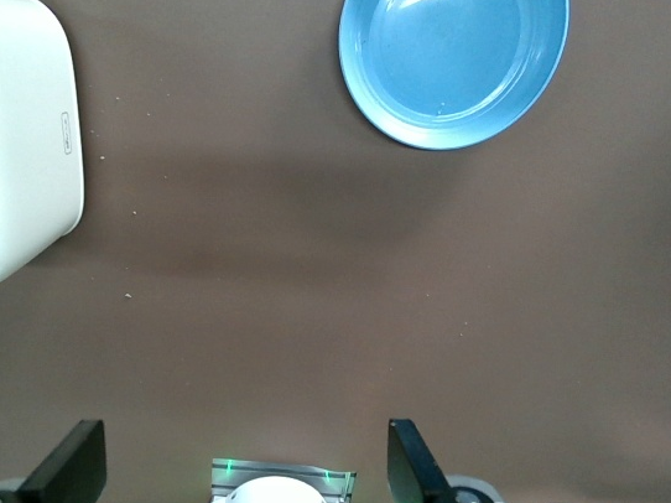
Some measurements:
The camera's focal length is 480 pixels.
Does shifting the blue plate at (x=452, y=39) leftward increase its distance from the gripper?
No.
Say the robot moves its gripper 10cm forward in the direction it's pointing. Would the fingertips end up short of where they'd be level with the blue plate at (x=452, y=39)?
Yes.
